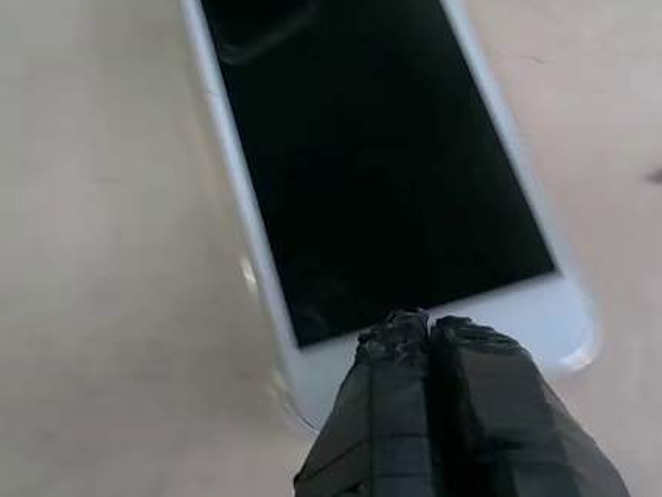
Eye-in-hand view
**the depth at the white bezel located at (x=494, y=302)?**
4.7 in

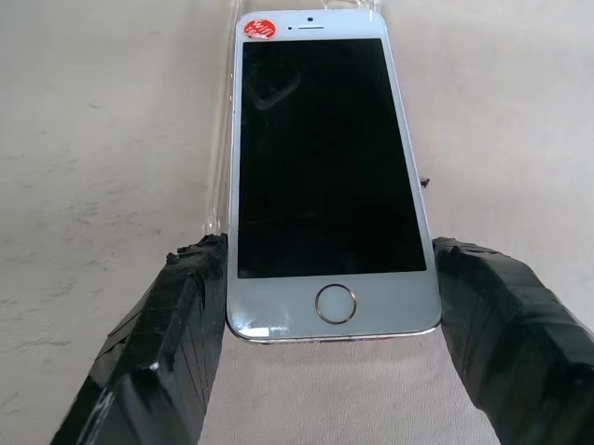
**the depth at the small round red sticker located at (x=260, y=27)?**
5.2 in

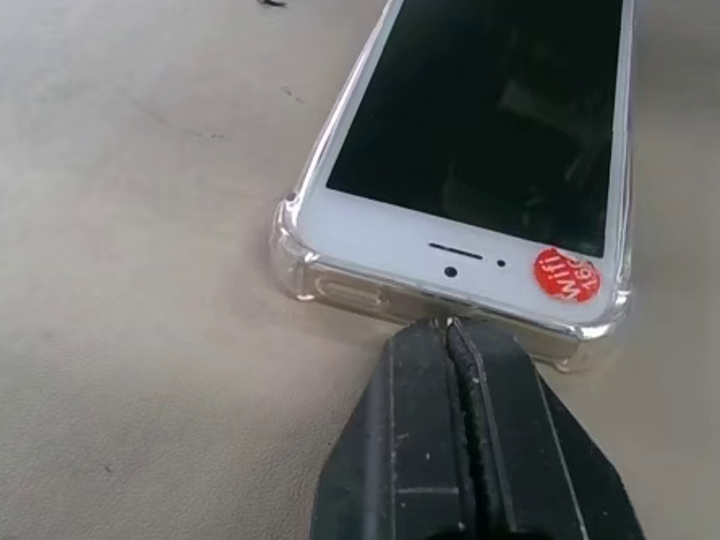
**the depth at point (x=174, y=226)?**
4.6 in

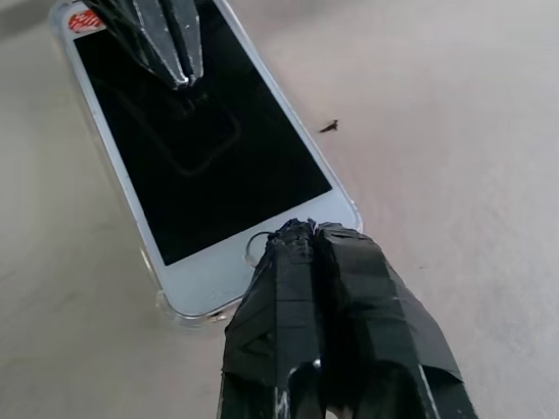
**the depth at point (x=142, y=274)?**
4.3 in

